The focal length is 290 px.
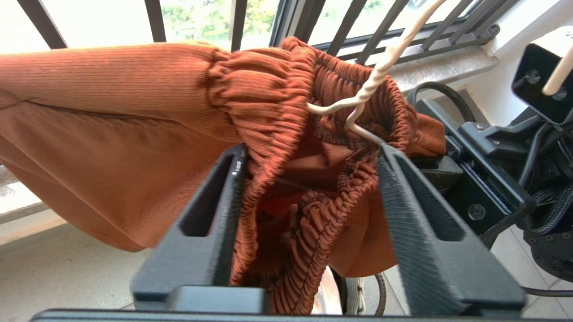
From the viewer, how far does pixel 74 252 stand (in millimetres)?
805

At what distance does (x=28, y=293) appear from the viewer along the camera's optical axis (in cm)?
74.8

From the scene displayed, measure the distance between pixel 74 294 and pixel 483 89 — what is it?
1.656 m

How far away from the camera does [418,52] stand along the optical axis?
0.925m

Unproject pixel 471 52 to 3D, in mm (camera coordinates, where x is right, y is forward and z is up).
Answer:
(714, 1105, 433)

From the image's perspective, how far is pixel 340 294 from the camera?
557 mm

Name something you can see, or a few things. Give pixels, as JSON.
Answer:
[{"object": "gathered waistband", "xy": [268, 89]}, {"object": "hanger", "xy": [380, 71]}]

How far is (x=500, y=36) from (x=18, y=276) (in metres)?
1.722

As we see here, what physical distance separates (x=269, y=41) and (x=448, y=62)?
2.338 feet

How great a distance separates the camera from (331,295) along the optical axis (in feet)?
1.752

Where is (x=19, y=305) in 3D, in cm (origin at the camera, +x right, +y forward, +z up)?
(-67.5, 73.5, -35.7)

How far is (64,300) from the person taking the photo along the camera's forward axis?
0.763m

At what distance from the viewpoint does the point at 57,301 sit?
2.488 feet

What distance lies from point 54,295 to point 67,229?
0.560 ft

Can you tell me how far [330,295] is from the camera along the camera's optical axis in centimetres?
53.4
